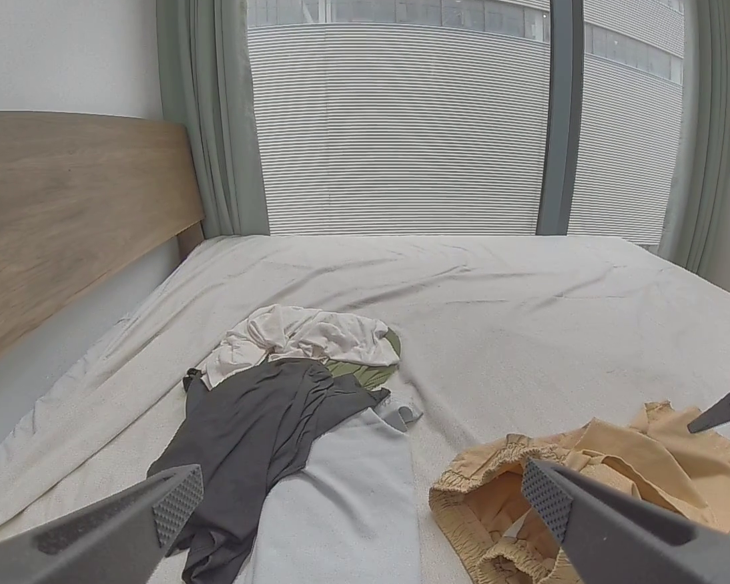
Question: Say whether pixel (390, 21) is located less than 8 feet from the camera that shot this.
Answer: Yes.

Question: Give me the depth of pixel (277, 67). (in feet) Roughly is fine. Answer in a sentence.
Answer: In this image, the depth of pixel (277, 67) is roughly 4 feet.

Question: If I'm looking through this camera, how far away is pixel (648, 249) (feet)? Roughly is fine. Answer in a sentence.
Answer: Looking through the camera, pixel (648, 249) is about 5 feet away.

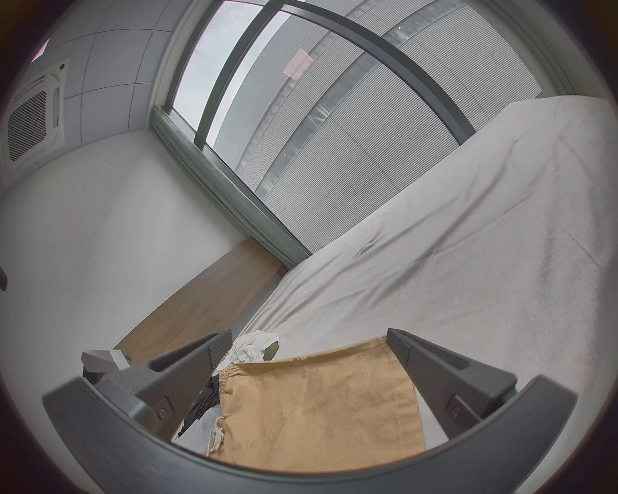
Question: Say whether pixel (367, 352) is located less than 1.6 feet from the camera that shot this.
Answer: Yes.

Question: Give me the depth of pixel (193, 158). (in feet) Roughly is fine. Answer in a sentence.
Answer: In this image, the depth of pixel (193, 158) is roughly 4 feet.

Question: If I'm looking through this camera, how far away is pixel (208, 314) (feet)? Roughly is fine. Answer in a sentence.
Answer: Looking through the camera, pixel (208, 314) is about 3 feet away.

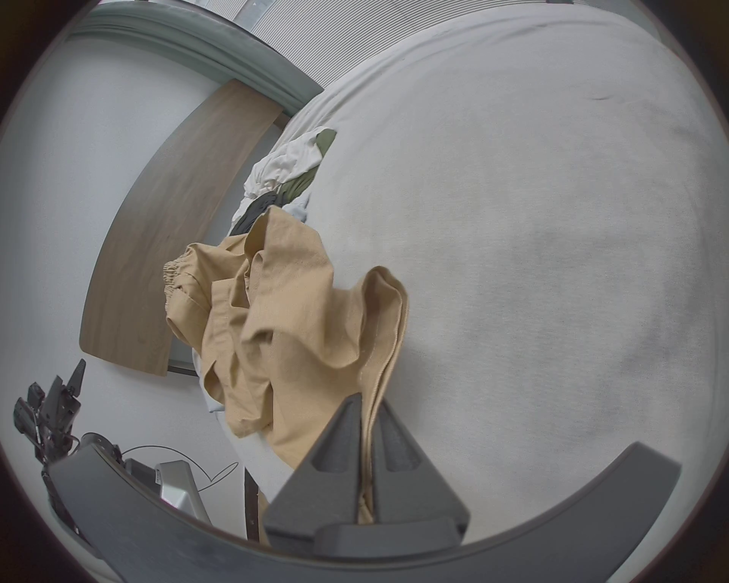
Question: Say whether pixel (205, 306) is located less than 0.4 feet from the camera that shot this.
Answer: No.

